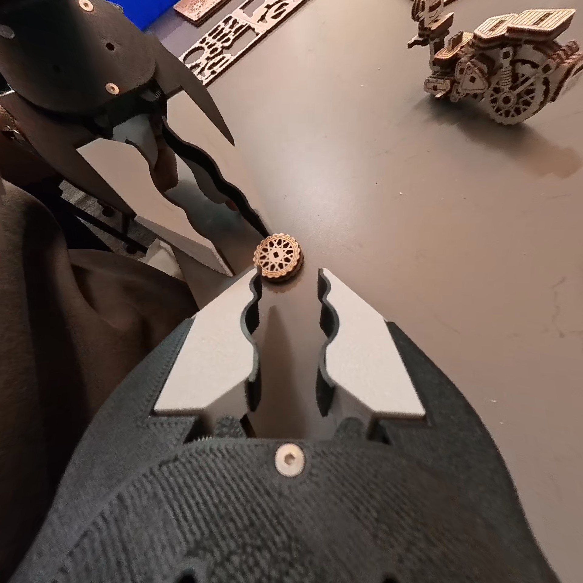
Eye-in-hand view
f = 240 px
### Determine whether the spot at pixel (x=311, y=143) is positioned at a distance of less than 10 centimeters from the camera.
No

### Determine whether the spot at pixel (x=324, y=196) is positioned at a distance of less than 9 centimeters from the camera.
No

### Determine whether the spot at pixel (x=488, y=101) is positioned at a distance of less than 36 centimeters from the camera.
Yes

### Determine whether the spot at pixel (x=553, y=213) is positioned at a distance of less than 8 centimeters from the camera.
No

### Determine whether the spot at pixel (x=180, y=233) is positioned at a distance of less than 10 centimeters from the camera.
No

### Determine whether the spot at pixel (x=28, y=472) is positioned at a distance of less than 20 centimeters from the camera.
Yes

